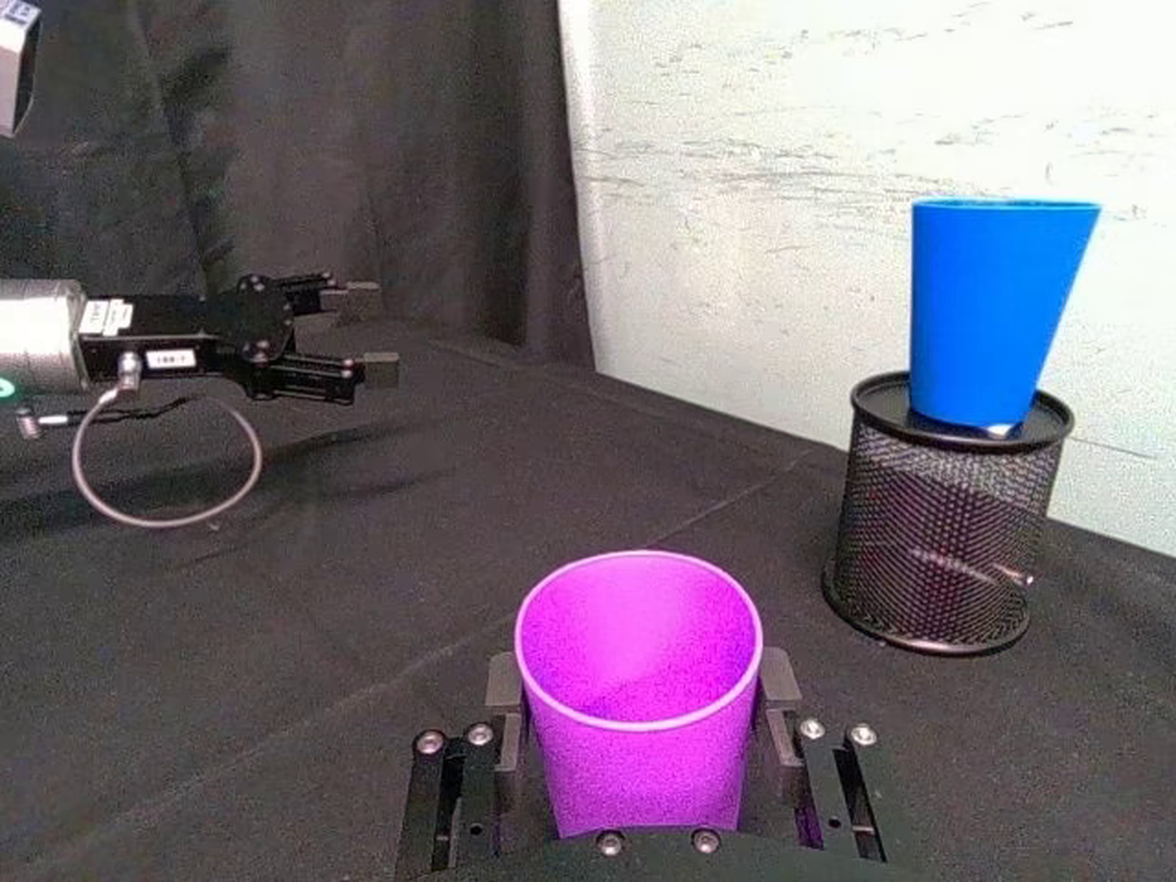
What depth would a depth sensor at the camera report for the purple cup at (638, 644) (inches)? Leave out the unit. 7
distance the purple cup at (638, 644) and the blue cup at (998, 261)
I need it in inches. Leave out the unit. 7
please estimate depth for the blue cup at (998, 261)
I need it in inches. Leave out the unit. 10
